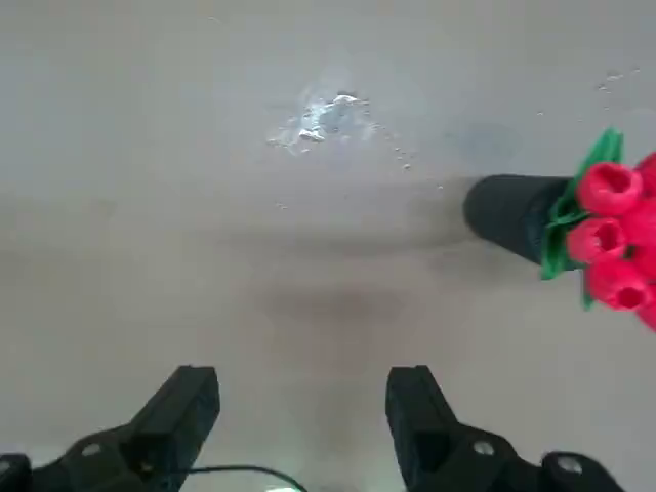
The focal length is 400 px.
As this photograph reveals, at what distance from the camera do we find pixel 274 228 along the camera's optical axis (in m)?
0.598

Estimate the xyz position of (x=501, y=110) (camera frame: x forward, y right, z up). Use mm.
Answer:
(569, 246, 202)

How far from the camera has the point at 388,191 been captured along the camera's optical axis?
590 mm

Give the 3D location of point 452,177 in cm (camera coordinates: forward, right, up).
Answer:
(58.7, 18.0, 10.8)

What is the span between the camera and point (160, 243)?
60.0 cm

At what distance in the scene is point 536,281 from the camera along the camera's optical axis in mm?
622

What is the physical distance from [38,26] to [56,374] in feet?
1.709

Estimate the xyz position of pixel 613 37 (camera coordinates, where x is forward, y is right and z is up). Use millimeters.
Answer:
(552, 396, 299)

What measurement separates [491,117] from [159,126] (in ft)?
1.569

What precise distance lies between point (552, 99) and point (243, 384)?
2.111 feet

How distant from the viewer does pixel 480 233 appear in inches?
22.22

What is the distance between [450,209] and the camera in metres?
0.597

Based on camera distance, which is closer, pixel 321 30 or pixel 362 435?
pixel 321 30

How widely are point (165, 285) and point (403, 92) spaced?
0.458m

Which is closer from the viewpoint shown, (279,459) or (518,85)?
(518,85)

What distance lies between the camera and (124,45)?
54.2 cm

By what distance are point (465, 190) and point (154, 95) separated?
1.543ft

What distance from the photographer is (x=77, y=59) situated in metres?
0.545

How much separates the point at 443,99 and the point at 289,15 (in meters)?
0.243

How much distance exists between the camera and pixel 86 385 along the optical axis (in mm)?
645

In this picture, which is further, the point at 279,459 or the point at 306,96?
the point at 279,459
